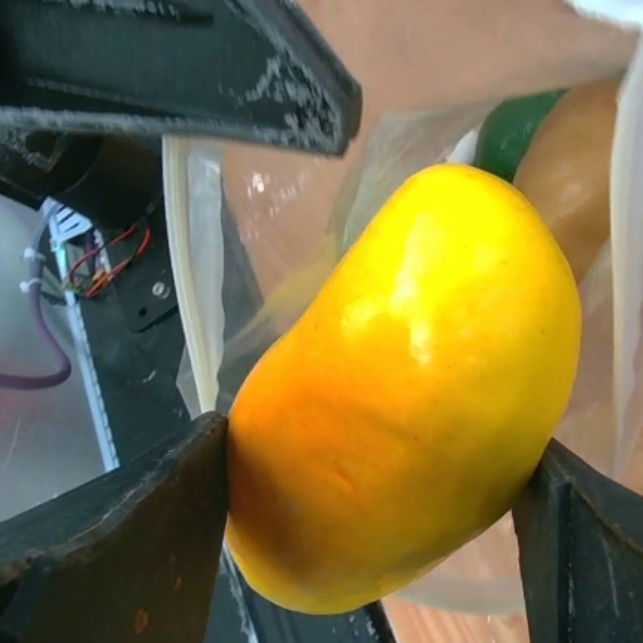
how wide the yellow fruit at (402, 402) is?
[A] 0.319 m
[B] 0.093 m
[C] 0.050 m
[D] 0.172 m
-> [C]
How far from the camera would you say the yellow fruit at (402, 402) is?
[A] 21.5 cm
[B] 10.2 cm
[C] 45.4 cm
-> [B]
